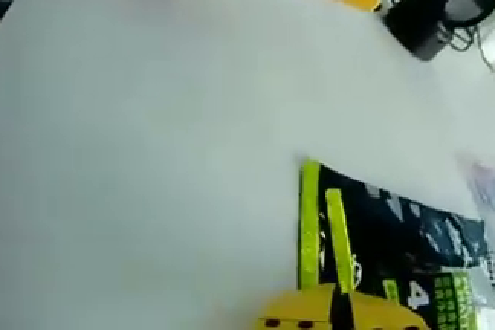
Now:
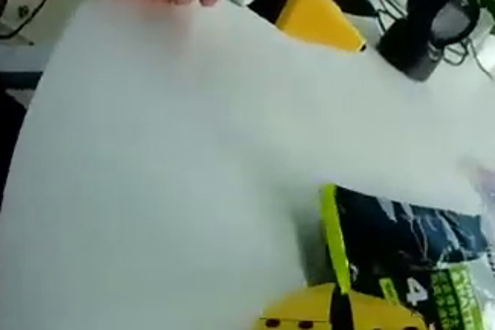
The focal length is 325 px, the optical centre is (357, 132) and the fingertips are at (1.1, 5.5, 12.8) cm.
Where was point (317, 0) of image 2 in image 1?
out of view
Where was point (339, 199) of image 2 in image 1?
[326, 182]
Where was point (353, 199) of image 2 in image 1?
[344, 184]
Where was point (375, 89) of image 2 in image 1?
[378, 65]
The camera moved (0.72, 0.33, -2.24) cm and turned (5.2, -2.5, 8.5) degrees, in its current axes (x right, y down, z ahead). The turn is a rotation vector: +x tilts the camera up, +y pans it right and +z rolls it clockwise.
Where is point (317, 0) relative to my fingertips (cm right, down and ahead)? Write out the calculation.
In image 1: out of view, so can't triangulate
Depth by eye: about 16.4 cm
Right of the camera: about -2.2 cm
Down from the camera: about -7.1 cm
Offset = (right, down, depth) - fingertips = (-2.2, -7.1, 16.4) - (1.1, 5.5, 12.8) = (-3.3, -12.6, 3.6) cm
Would closing now pinch that exact spot? no
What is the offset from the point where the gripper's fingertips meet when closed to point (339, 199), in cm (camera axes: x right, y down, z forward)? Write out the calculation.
In image 1: (326, 182)
Lens distortion: small
With the camera's turn undone = (326, 182) rotated by (-5.2, 2.5, -8.5) degrees = (350, 216)
Shift in y = 216 - 199 = 17 px
Pixels from centre = 216 - 132 = 84 px
Depth = (focal length * move down - pixels from centre * move ahead) / shift = (325 * 0.33 - 84 * (-2.24)) / 17 = (107.25 - (-188.16)) / 17 = 295.41 / 17 = 17.4 cm
Right of the camera = (x - centre x) * depth / focal length = (339 - 357) * 17.4 / 325 = -1.0 cm
Down from the camera = (y - centre y) * depth / focal length = (199 - 132) * 17.4 / 325 = 3.6 cm
Offset = (right, down, depth) - fingertips = (-1.0, 3.6, 17.4) - (1.1, 5.5, 12.8) = (-2.1, -1.9, 4.6) cm
Would closing now pinch that exact spot? no
